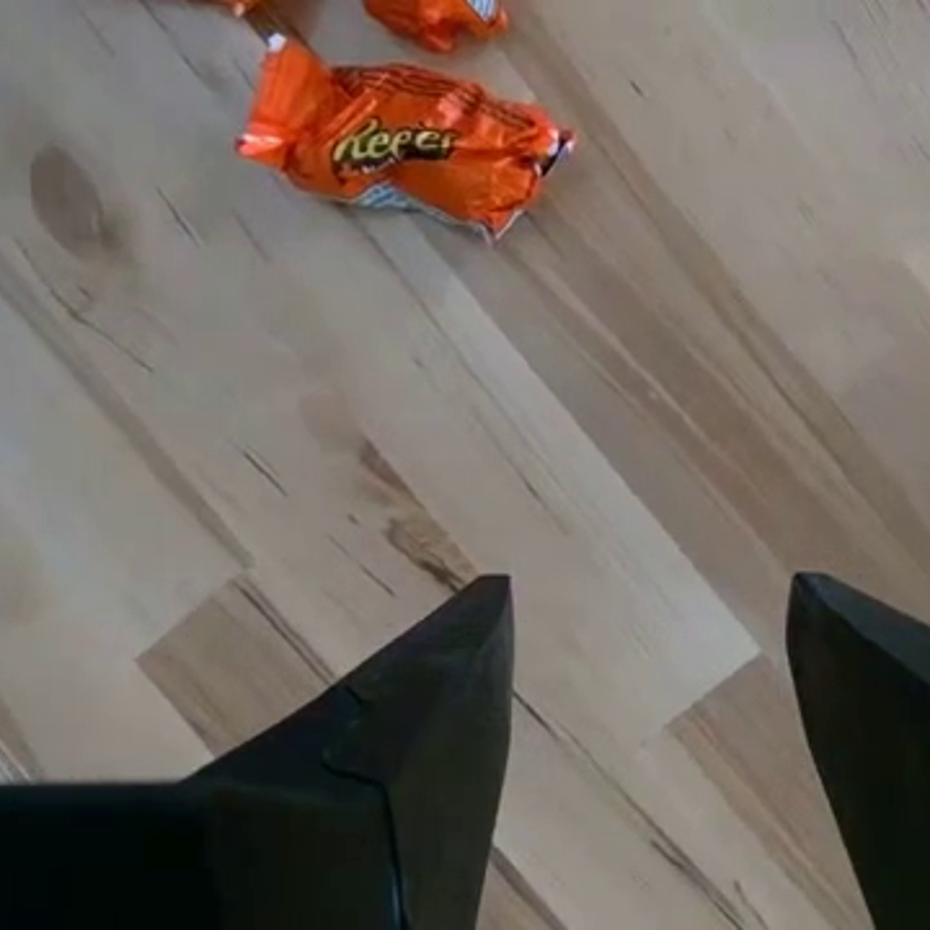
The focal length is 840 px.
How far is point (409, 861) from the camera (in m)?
0.063
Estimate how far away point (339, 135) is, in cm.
19.3
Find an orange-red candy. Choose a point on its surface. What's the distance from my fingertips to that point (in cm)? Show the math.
Where the fingertips would meet: pixel (666, 607), depth ≈ 10.9 cm
Orange-red candy: pixel (393, 138), depth ≈ 19.1 cm
Ahead = object depth - fingertip depth = 19.1 - 10.9 = 8.2 cm
Right of the fingertips ≈ -5.4 cm
Down from the fingertips ≈ -9.3 cm
Straight-line distance = sqrt(ahead^2 + right^2 + down^2) = sqrt(8.2^2 + (-5.4)^2 + (-9.3)^2) = 13.5 cm
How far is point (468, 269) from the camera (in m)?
0.212
